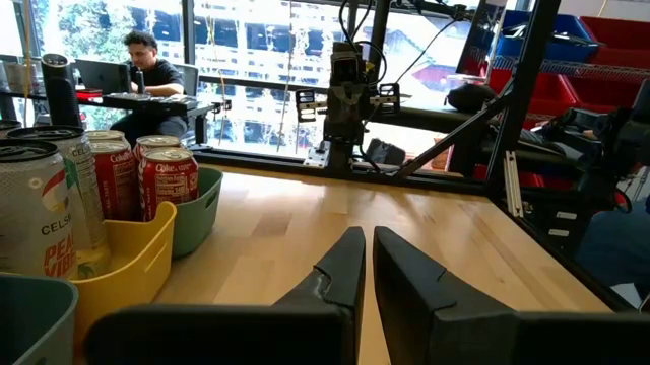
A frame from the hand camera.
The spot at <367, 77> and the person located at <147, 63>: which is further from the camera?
person located at <147, 63>
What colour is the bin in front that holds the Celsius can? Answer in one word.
Yellow
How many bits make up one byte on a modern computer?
Eight bits
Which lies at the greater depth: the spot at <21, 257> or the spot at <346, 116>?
spot at <346, 116>
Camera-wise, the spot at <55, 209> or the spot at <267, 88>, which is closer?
spot at <55, 209>
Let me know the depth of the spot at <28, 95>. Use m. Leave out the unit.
2.155
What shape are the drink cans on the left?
Cylindrical
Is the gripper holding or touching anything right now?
No, the gripper doesn't appear to be holding or touching anything.
